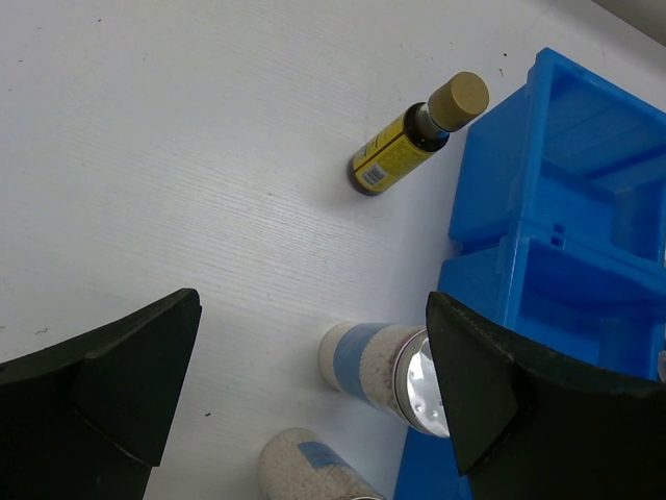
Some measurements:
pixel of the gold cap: (459, 101)
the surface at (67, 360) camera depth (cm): 8.3
